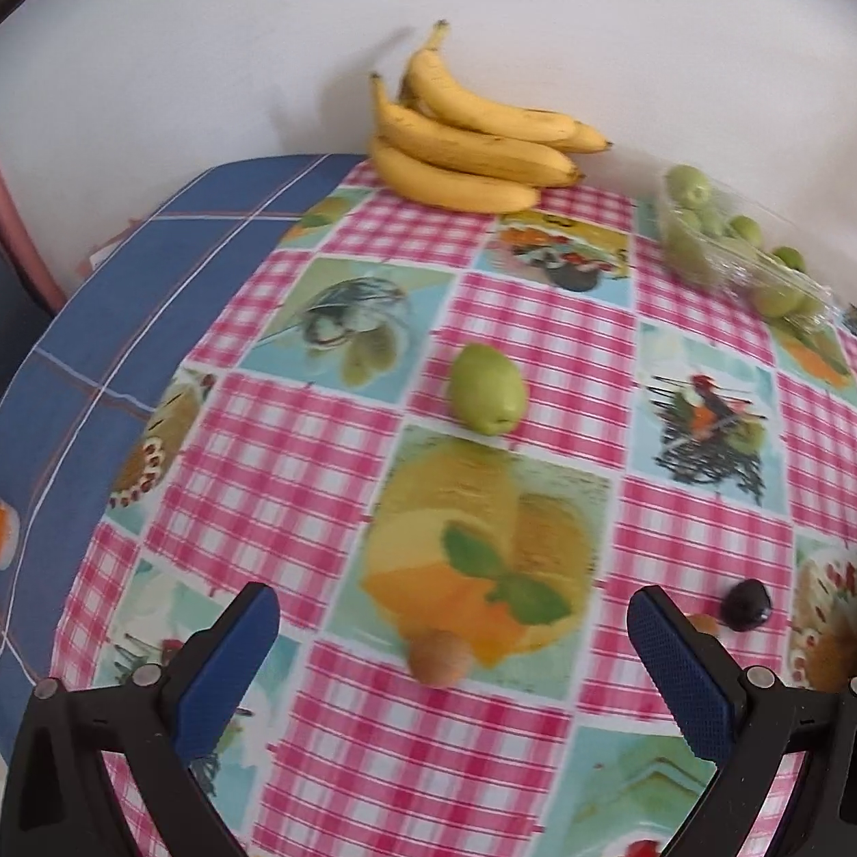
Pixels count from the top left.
Which has more distance from the camera: the green pear or the small brown fruit?
1. the green pear
2. the small brown fruit
=> 1
How wide must the gripper open to fit around the green pear?
1. 0.9 inches
2. 0.5 inches
3. 1.7 inches
=> 3
Can you tell how far the checked tablecloth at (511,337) is from the camera?
1. 6.2 inches
2. 10.0 inches
=> 2
